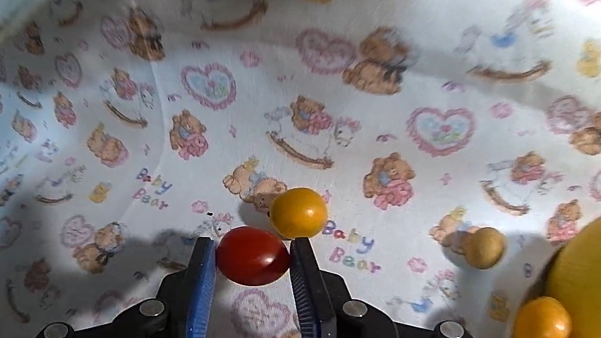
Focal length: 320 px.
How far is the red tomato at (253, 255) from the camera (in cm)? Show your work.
Actual size ≈ 2.2 cm
Edge pixels: (246, 285), (260, 229)
Size in pixels = √((260 − 246)² + (285 − 229)²) = 58 px
Distance from the camera = focal length × actual size ÷ size in pixels = 320 × 2.2 ÷ 58 = 12.1 cm
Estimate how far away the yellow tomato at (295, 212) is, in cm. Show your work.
Actual size ≈ 2.9 cm
Edge pixels: (269, 214), (326, 211)
Size in pixels = √((326 − 269)² + (214 − 211)²) = 57 px
Distance from the camera = focal length × actual size ÷ size in pixels = 320 × 2.9 ÷ 57 = 16.3 cm
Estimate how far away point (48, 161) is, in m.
0.247
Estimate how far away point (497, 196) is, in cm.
15.1
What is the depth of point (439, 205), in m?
0.166
